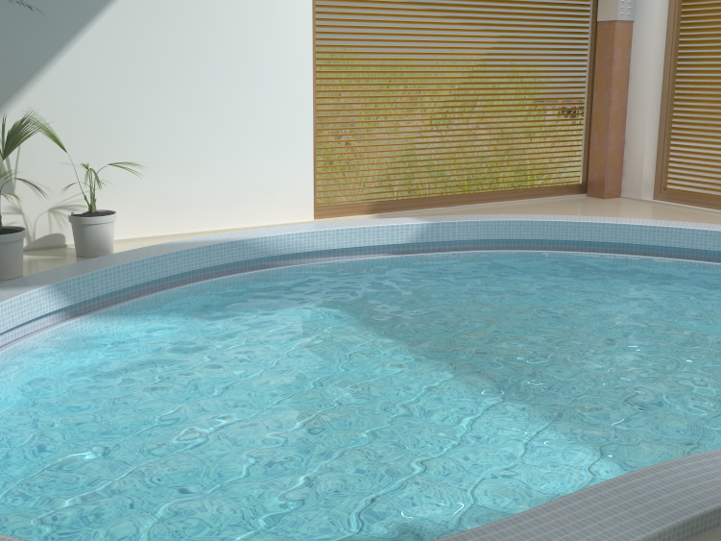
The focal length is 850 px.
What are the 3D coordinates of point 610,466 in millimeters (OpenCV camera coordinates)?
(1200, 942, 4138)

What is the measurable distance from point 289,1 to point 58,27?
2.30 metres

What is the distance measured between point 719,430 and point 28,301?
4505 millimetres

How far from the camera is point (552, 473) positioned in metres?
4.06

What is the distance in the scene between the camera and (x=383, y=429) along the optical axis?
179 inches

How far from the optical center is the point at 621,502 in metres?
3.11

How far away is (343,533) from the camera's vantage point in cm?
352

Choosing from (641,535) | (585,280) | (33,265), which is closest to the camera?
(641,535)

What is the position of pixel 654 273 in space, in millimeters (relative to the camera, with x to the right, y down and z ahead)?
(2755, 26, 8049)

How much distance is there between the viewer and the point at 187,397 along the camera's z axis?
4.95 m

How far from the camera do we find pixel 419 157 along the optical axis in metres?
16.4

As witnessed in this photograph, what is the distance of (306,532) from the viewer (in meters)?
3.52

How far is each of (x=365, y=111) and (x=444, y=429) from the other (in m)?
12.5

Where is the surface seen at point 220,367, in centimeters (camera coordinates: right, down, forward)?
(-90, 62, 545)

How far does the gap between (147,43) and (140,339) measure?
3.22m

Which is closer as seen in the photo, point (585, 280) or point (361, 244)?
point (585, 280)

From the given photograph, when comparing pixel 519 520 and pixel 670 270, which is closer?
pixel 519 520

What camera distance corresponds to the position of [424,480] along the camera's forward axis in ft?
13.0

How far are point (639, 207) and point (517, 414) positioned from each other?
20.5 feet

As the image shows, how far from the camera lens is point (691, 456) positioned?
3480 millimetres

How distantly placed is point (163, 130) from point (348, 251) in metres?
2.17

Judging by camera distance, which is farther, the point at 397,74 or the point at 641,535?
the point at 397,74

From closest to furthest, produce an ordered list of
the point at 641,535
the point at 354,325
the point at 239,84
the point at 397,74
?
1. the point at 641,535
2. the point at 354,325
3. the point at 239,84
4. the point at 397,74
